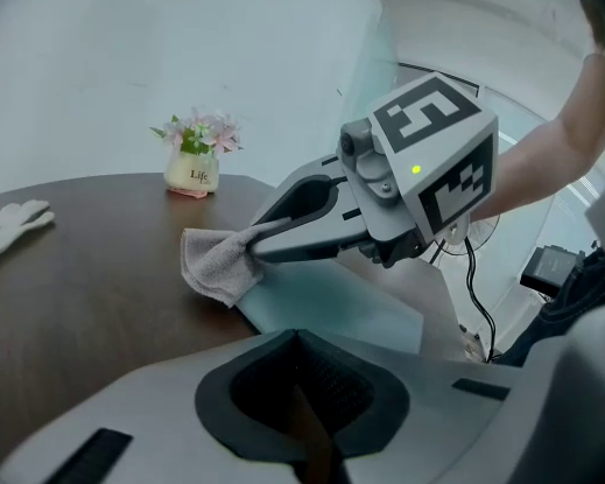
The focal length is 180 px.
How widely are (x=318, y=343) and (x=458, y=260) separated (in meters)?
2.136

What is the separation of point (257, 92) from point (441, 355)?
3.013 ft

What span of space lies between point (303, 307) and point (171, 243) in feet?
0.591

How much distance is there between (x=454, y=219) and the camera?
0.097m

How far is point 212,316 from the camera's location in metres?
0.130

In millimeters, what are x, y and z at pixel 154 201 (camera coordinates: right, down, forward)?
(-284, -81, 274)

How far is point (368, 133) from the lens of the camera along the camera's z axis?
0.356 feet

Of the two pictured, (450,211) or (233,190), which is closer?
(450,211)

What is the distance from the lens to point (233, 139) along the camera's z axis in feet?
1.037

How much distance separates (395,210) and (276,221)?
0.101 m

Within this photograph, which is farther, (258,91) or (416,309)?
(258,91)

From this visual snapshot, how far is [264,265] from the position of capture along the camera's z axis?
17.2 centimetres

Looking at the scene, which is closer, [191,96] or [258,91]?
[191,96]

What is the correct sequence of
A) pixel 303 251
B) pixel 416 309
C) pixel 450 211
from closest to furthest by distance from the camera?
pixel 450 211, pixel 303 251, pixel 416 309

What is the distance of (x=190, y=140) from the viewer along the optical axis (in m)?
0.285

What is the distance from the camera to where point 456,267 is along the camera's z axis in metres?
1.490

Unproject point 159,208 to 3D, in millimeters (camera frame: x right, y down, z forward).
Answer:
(-252, -61, 256)

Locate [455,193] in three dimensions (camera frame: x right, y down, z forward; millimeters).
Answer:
(85, -28, 80)

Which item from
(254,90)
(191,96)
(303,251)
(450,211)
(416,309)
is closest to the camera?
(450,211)

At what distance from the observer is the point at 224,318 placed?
132mm

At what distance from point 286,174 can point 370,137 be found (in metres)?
0.929

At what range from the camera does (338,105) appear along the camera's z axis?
1063 mm

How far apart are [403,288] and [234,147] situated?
0.415m
